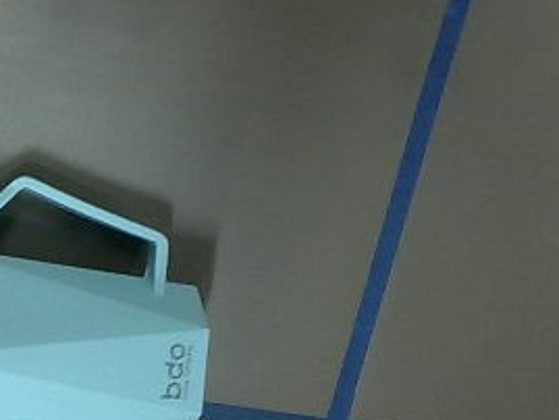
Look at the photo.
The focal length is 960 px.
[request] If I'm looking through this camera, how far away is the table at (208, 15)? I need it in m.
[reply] Around 0.393 metres
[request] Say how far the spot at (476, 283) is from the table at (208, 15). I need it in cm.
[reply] Around 18.2 centimetres
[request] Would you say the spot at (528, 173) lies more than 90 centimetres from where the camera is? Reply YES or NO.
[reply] NO
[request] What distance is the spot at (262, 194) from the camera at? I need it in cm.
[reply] Around 42.7 centimetres
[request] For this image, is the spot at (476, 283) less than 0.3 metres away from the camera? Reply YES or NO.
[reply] NO
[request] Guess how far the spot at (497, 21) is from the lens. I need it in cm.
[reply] Around 41.8 centimetres
